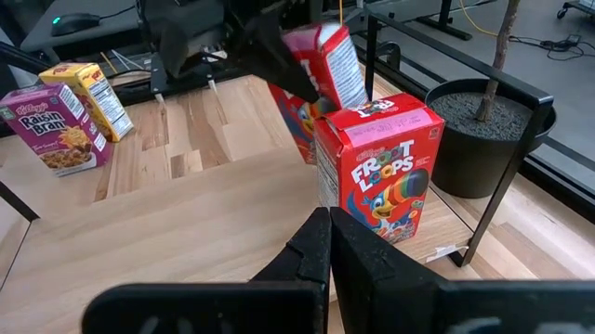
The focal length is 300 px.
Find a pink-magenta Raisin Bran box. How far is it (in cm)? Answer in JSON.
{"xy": [42, 109], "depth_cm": 38.6}
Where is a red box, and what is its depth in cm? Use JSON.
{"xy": [378, 137], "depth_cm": 17.8}
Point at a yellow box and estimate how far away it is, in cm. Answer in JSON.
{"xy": [81, 75], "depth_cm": 42.7}
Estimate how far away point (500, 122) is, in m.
0.314
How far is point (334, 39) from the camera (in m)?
0.224
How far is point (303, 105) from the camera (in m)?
0.254
